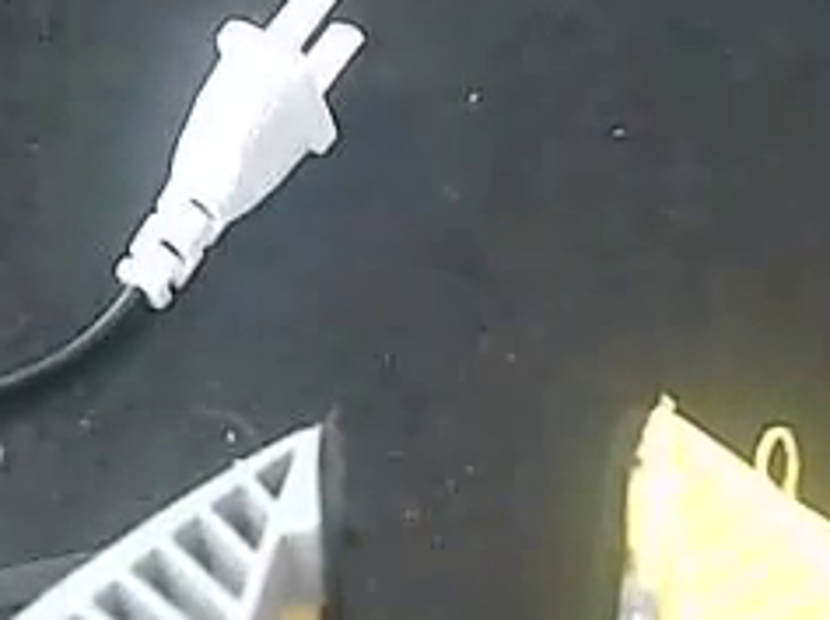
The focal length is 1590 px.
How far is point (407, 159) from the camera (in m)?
0.246
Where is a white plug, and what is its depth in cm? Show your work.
Position in the image: (257, 120)
Edges: (190, 115), (300, 163)
Size in pixels = √((300 − 190)² + (163 − 115)²) = 120 px
Actual size ≈ 1.7 cm
Depth = focal length × actual size ÷ size in pixels = 1590 × 1.7 ÷ 120 = 22.5 cm
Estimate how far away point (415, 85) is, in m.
0.255
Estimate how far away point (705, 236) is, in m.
0.243
